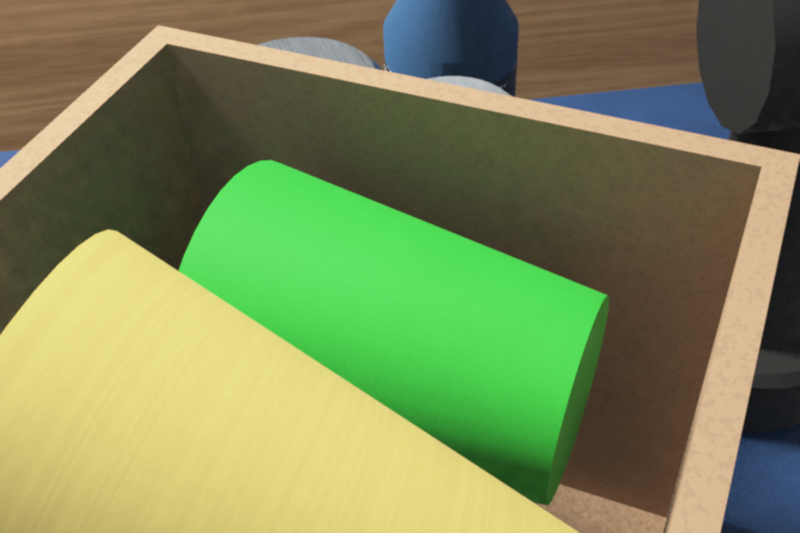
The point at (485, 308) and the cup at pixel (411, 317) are 1.8 cm apart.
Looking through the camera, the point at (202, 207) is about 36.8 cm away.
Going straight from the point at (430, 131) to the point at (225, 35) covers 61.6 cm.
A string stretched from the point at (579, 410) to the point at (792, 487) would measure 16.0 cm.
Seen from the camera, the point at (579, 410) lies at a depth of 27.9 cm.
